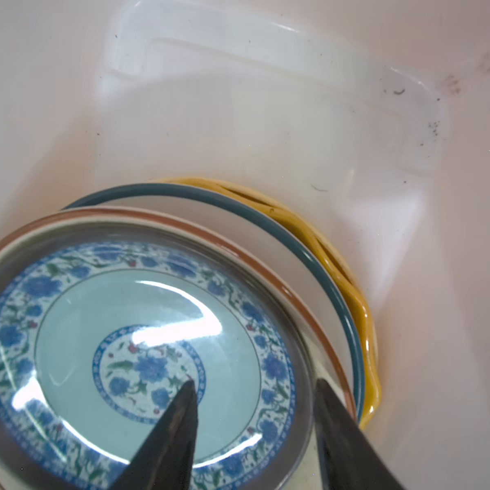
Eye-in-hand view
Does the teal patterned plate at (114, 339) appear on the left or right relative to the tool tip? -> left
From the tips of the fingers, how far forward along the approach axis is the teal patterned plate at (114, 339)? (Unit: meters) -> 0.031 meters more.
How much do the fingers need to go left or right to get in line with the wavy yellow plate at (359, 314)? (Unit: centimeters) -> I'd say 5.1 centimeters to the right.
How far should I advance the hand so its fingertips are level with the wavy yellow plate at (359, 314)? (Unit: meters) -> About 0.042 meters.
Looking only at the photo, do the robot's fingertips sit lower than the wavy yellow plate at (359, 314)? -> Yes.
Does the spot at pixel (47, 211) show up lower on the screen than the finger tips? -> No.
